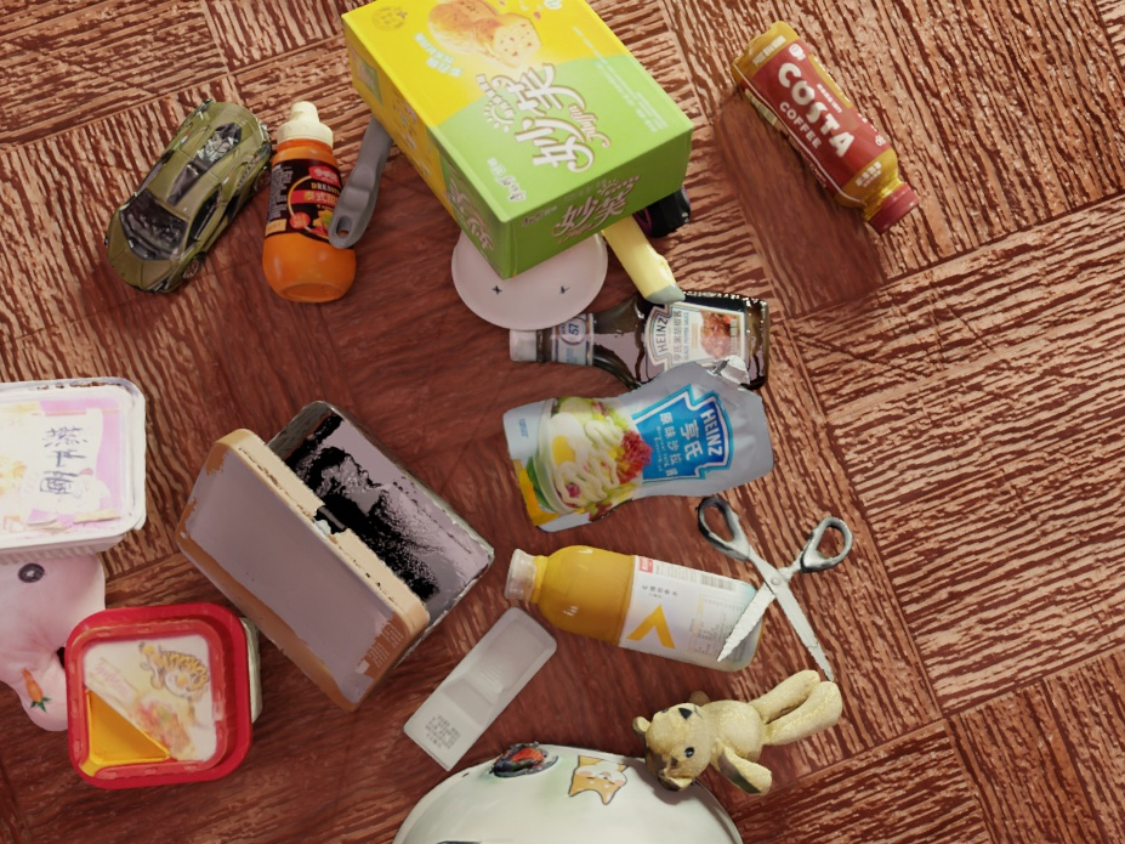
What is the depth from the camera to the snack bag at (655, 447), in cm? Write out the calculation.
Edge pixels: (516, 476), (765, 411)
True size parallel to the image plane ≈ 19.1 cm
Size in the image = √((765 − 516)² + (476 − 411)²) = 257 px
Focal length ≈ 1110 px
Distance from the camera = focal length × true size ÷ size in the image = 1110 × 19.1 ÷ 257 = 82.5 cm
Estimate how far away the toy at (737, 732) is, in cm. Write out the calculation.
Edge pixels: (643, 743), (843, 703)
True size parallel to the image plane ≈ 14.8 cm
Size in the image = √((843 − 643)² + (743 − 703)²) = 204 px
Distance from the camera = focal length × true size ÷ size in the image = 1110 × 14.8 ÷ 204 = 80.5 cm
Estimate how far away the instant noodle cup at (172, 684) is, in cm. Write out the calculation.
Edge pixels: (66, 695), (251, 695)
True size parallel to the image plane ≈ 12.8 cm
Size in the image = 251 − 66 = 185 px
Distance from the camera = focal length × true size ÷ size in the image = 1110 × 12.8 ÷ 185 = 76.8 cm
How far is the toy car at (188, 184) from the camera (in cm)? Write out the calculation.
Edge pixels: (252, 112), (125, 282)
True size parallel to the image plane ≈ 15.8 cm
Size in the image = √((252 − 125)² + (282 − 112)²) = 212 px
Distance from the camera = focal length × true size ÷ size in the image = 1110 × 15.8 ÷ 212 = 82.7 cm
